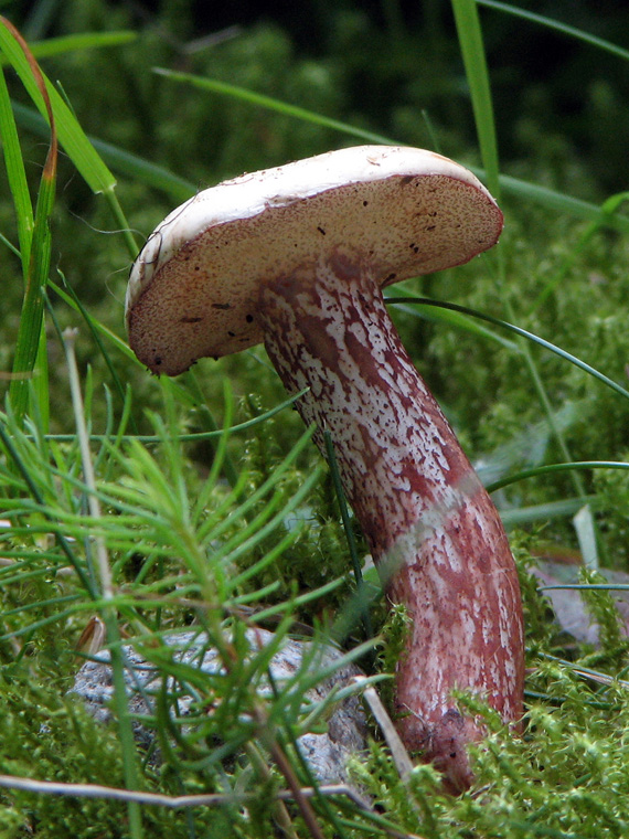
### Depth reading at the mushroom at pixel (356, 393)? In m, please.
0.269 meters.

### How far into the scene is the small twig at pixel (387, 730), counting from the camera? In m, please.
0.223 meters.

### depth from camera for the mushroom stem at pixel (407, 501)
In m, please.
0.265 meters.

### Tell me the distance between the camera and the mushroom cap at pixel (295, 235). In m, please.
0.254 meters.

